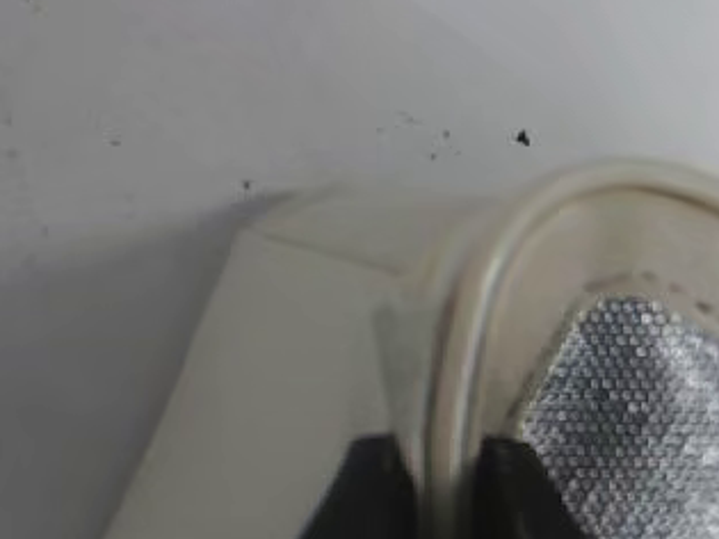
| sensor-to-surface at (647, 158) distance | 27.7 cm. |
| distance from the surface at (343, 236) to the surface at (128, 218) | 4.8 cm. |
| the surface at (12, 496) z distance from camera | 24.8 cm. |
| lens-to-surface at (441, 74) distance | 26.9 cm. |
